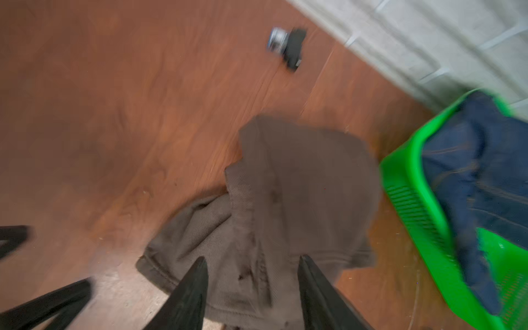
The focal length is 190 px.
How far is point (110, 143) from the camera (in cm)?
26.7
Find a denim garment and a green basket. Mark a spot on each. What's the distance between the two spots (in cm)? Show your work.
Denim garment: at (475, 153), depth ≈ 27.8 cm
Green basket: at (406, 186), depth ≈ 29.7 cm
Offset across the image ≈ 10.2 cm
Depth offset = 29.7 - 27.8 = 1.9 cm
Straight-line distance = √(offset across the image² + depth offset²) = √(10.2² + 1.9²) = 10.4 cm
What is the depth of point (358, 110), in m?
0.382
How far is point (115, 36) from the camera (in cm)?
29.2
